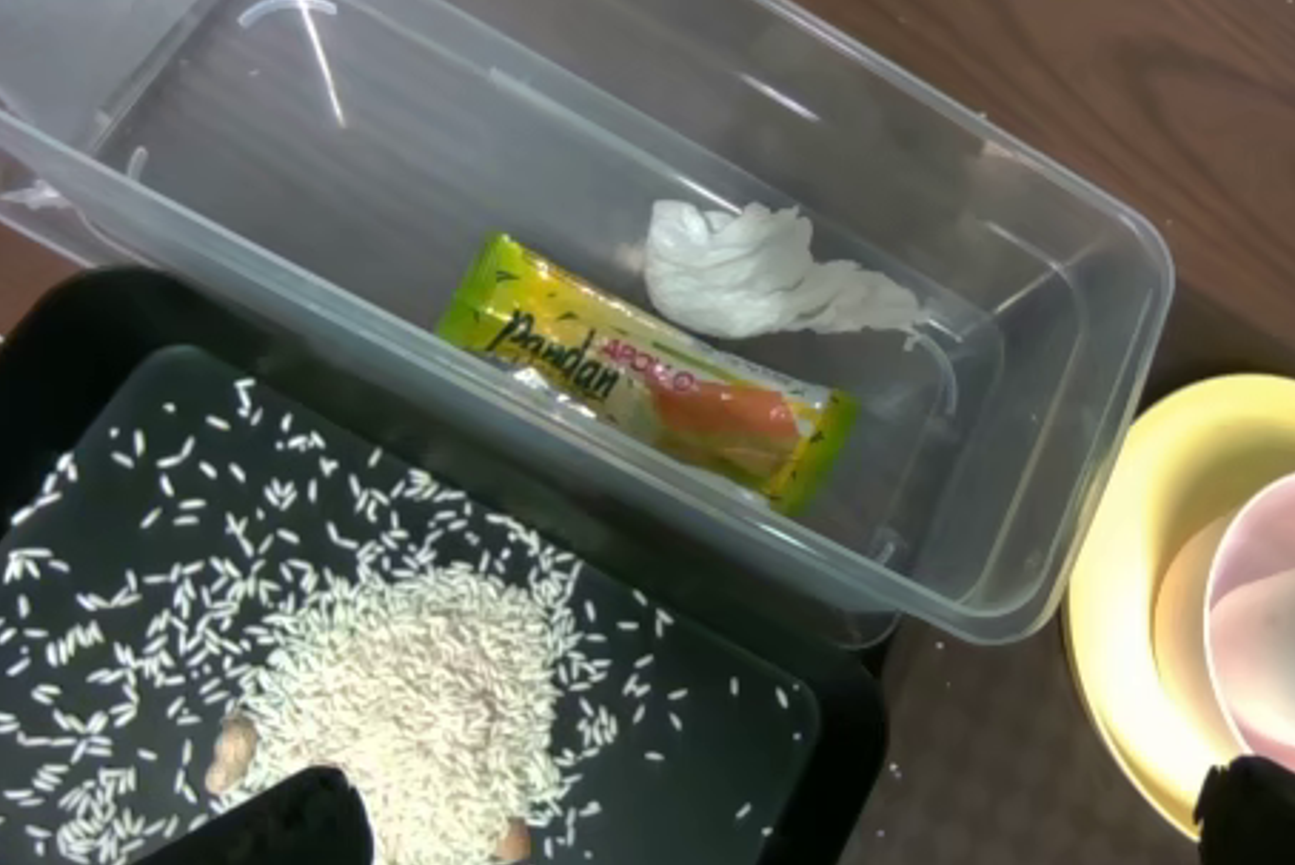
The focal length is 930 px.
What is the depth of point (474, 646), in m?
0.293
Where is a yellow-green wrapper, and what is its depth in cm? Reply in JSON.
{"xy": [723, 412], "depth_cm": 30.9}
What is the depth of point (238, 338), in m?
0.286
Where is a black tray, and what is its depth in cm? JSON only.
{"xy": [121, 335], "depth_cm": 27.8}
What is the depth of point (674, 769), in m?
0.301
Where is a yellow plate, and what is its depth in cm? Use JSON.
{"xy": [1236, 429], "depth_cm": 36.6}
